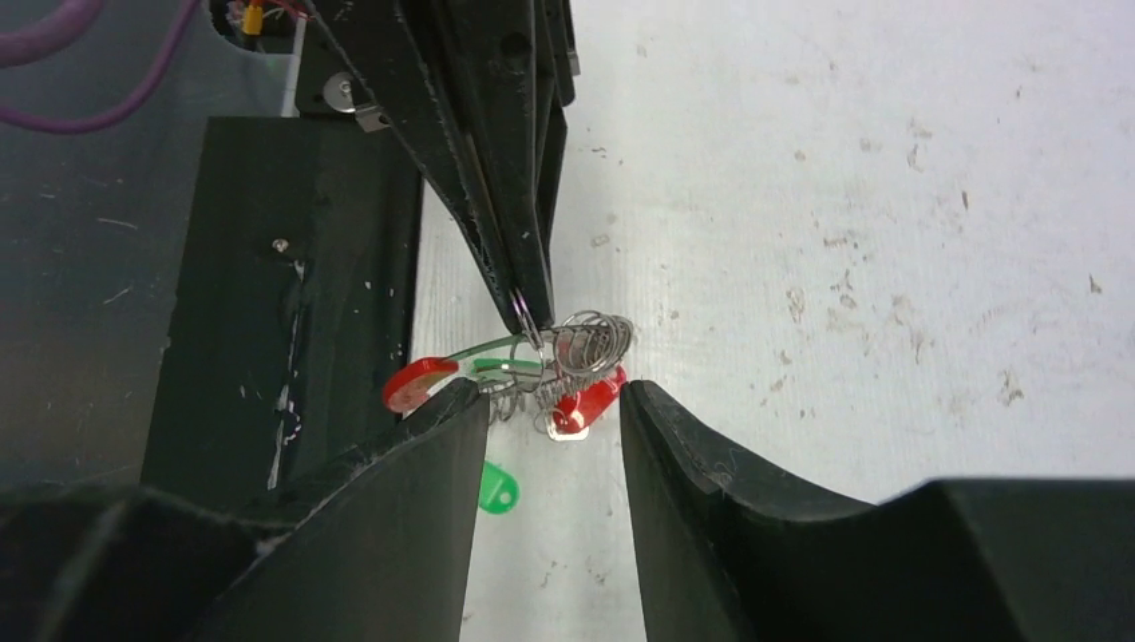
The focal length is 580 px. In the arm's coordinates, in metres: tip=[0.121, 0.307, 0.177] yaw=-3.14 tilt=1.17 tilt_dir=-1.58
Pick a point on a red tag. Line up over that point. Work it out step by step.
Red tag: at (577, 411)
Where the gripper would land: (545, 448)
Offset right in the image ≈ 0.017 m
Offset up in the image ≈ 0.019 m
Image right, in the arm's axes = (cos(yaw), sin(yaw)) = (cos(-3.14), sin(-3.14)) = (-1.000, -0.002)
Image up, in the arm's axes = (-sin(yaw), cos(yaw)) = (0.002, -1.000)
Move = offset right × image right + offset up × image up = 0.017 × (-1.000, -0.002) + 0.019 × (0.002, -1.000) = (-0.017, -0.019) m
Goal = tip + move = (0.121, 0.307) + (-0.017, -0.019) = (0.104, 0.288) m
Distance to move = √((-0.017)² + (-0.019)²) = 0.025 m
Lined up before moving (within 0.02 m)? 0.025 ≥ 0.02, so no
